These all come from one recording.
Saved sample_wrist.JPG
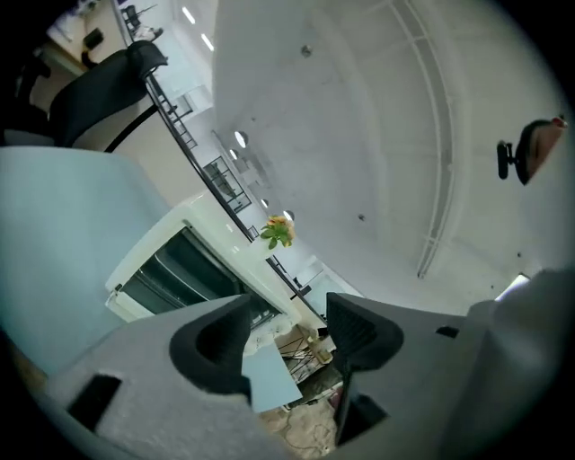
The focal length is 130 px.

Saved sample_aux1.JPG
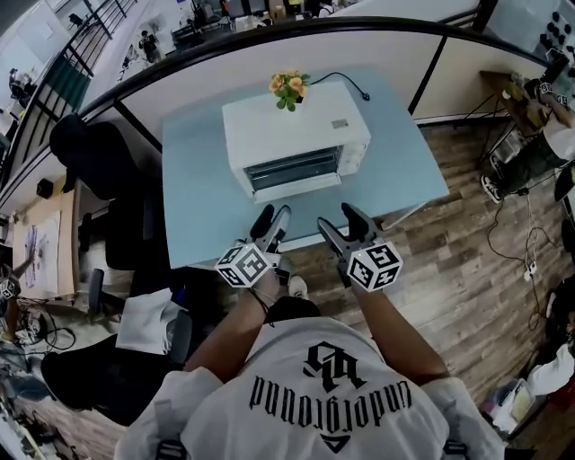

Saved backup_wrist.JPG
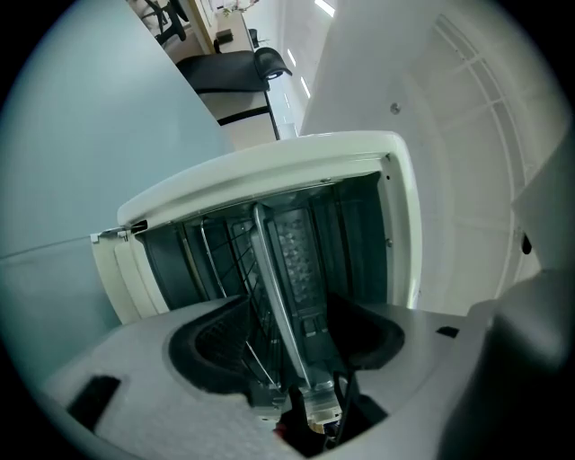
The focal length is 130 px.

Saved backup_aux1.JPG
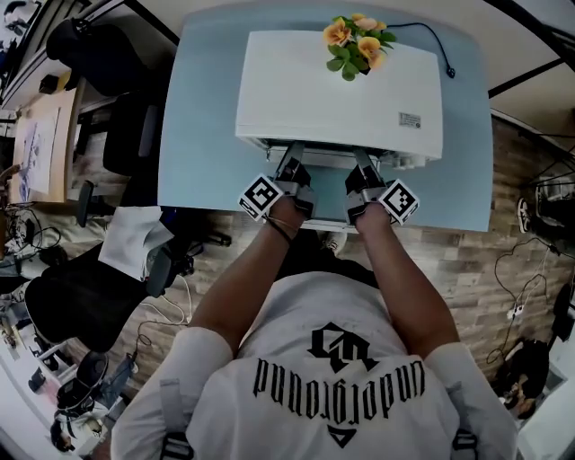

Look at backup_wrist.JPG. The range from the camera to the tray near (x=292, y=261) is 34 cm.
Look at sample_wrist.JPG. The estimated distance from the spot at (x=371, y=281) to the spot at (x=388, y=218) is 156 cm.
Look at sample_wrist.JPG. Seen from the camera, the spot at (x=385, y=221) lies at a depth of 275 cm.
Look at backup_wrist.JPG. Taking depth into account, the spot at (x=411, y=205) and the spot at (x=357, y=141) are 6 cm apart.
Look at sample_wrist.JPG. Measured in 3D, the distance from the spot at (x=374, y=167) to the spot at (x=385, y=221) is 131 cm.
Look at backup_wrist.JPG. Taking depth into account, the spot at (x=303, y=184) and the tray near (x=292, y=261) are 26 cm apart.
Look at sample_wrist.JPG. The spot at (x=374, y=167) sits 226 cm from the camera.
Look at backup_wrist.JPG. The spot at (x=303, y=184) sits 10 cm from the camera.
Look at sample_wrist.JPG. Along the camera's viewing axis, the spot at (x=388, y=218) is 264 cm out.
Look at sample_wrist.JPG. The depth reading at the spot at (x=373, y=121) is 171 cm.
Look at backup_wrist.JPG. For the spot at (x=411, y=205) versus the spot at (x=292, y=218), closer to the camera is the spot at (x=411, y=205).
